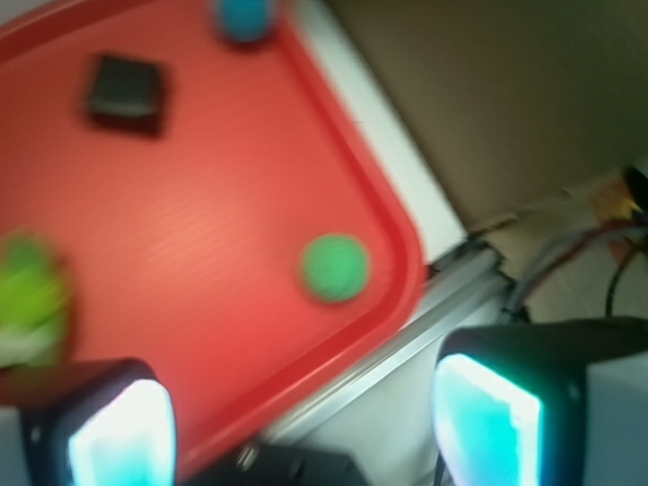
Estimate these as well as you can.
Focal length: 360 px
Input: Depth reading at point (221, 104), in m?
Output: roughly 0.246 m
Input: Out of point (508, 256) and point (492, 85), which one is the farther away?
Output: point (508, 256)
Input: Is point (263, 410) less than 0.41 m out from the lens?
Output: yes
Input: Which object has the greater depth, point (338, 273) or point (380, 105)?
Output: point (380, 105)
